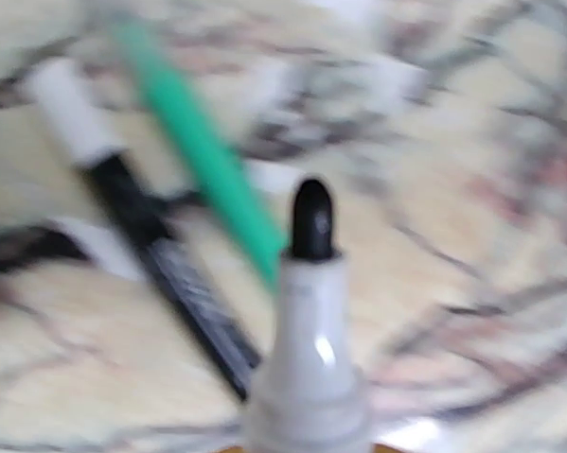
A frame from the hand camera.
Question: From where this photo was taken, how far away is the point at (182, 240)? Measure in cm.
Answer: 19.2 centimetres

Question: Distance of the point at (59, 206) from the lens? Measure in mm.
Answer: 180 millimetres

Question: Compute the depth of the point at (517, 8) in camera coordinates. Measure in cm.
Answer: 23.9 centimetres

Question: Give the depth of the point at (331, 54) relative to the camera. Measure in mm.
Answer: 210 millimetres

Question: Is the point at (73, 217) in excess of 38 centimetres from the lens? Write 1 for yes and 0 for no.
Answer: 0

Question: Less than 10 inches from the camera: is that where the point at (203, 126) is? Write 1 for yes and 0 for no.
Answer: 1

